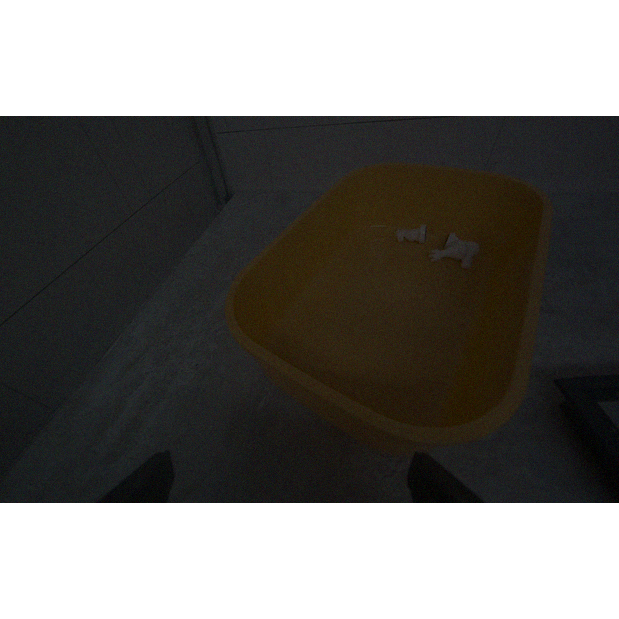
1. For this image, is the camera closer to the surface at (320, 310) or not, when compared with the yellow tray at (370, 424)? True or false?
false
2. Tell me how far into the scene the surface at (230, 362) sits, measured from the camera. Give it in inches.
8
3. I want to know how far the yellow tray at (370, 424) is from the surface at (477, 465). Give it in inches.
4
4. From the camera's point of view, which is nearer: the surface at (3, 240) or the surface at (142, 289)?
surface at (3, 240)
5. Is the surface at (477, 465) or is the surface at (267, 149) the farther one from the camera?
surface at (267, 149)
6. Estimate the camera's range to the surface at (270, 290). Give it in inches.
8
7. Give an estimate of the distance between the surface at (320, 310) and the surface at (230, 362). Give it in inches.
3
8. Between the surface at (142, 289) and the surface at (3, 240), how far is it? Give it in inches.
5
